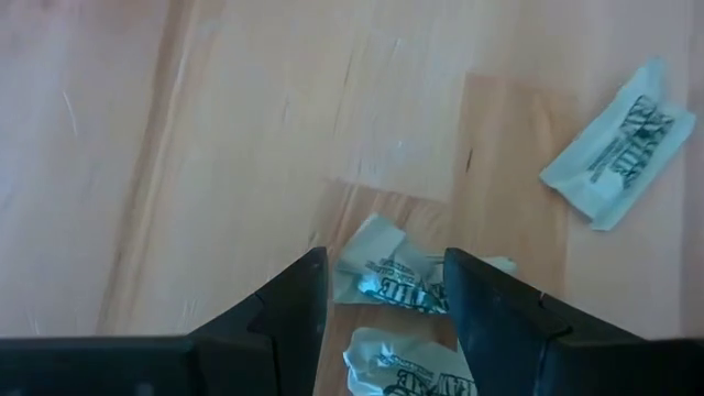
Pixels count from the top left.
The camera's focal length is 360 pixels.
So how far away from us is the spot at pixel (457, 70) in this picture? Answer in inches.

Maybe 4.9 inches.

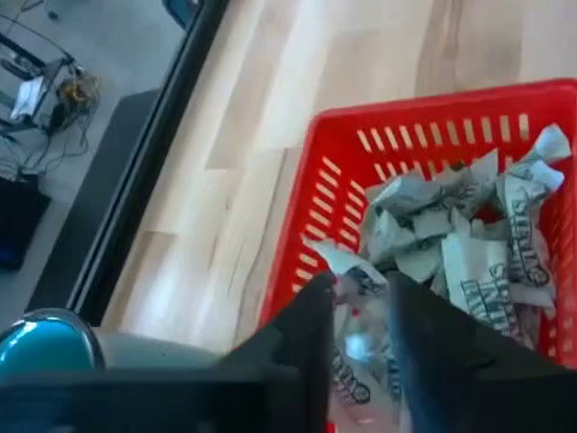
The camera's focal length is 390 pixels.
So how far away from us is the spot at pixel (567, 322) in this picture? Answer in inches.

Maybe 4.3 inches.

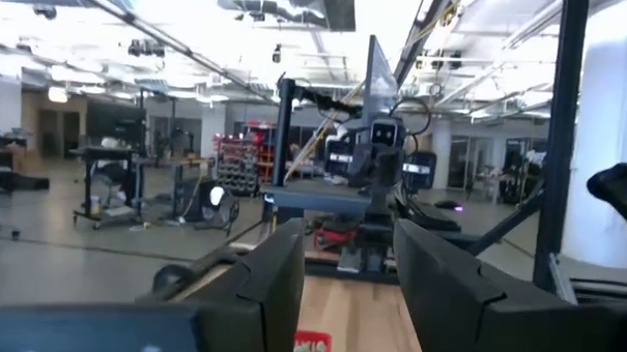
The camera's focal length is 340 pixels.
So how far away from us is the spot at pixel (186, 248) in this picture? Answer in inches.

Maybe 108.5 inches.

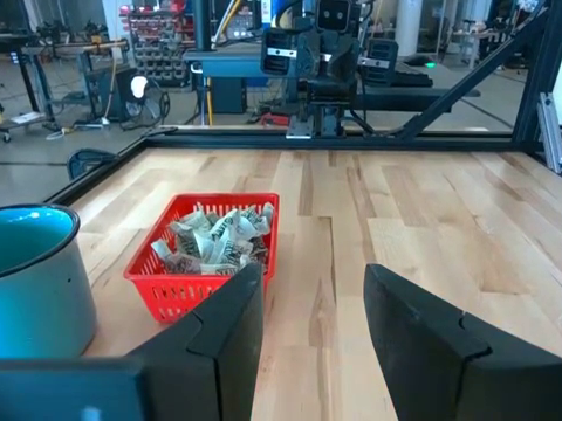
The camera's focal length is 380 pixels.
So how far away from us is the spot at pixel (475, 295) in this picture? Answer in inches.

Maybe 11.9 inches.

